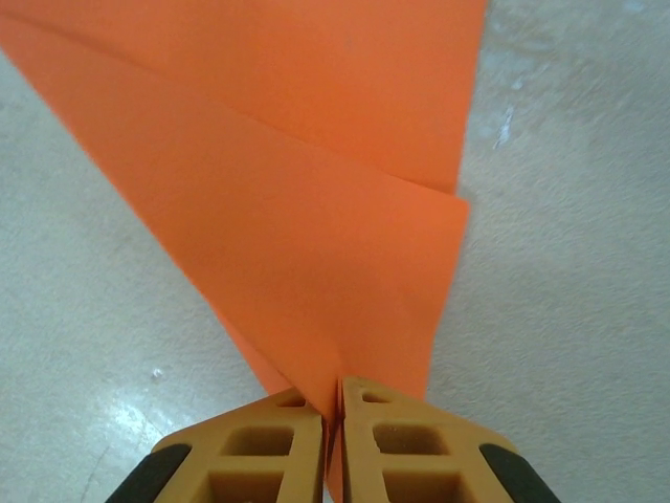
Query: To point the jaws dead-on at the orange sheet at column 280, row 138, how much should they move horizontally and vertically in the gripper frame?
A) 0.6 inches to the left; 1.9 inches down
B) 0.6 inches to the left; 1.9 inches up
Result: B
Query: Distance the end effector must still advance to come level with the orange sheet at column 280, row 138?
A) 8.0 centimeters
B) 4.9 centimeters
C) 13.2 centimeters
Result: B
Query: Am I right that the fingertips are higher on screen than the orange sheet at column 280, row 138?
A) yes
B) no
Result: B
